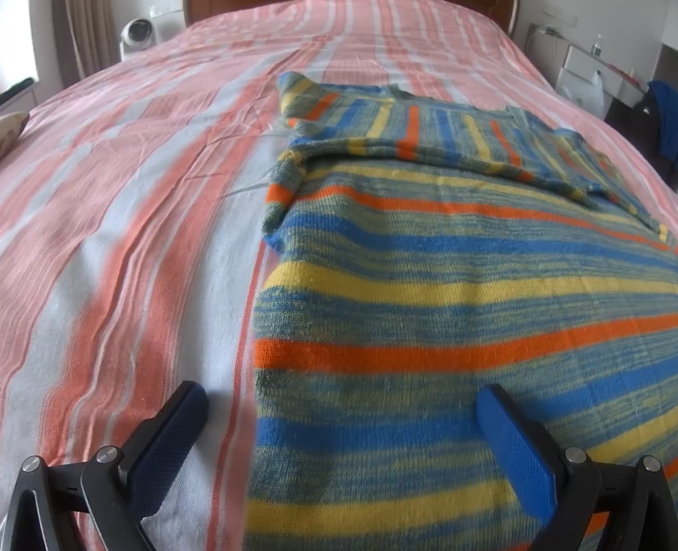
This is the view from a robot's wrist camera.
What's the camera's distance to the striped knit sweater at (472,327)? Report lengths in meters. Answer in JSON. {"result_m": 0.096}
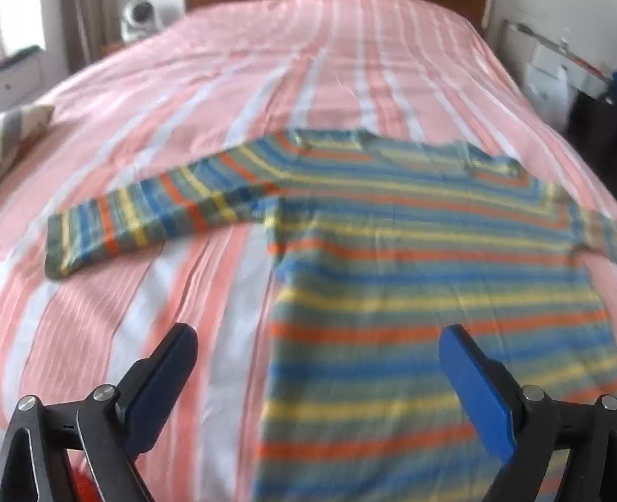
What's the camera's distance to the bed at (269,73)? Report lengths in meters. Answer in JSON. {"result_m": 0.537}
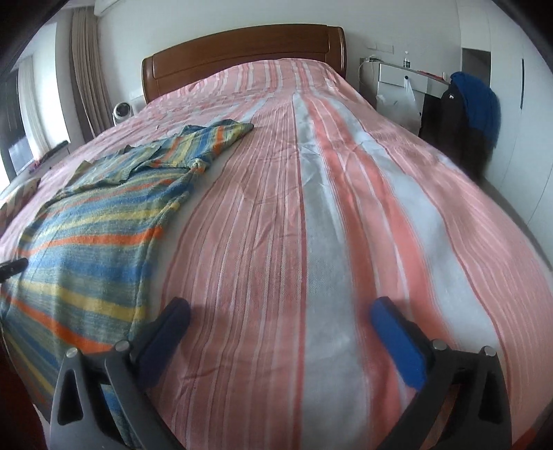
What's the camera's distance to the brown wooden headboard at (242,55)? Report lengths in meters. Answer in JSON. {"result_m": 1.059}
